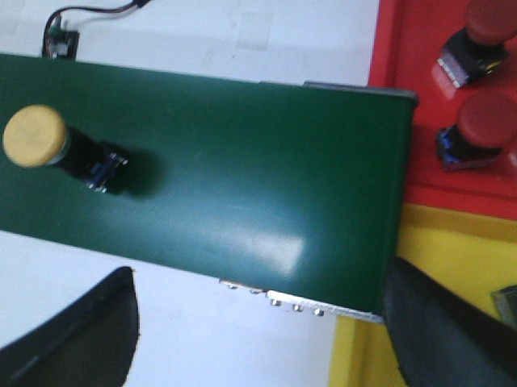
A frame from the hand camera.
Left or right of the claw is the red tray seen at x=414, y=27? right
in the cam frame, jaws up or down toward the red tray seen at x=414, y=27 up
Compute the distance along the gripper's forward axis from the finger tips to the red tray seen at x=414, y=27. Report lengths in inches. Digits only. 11.4
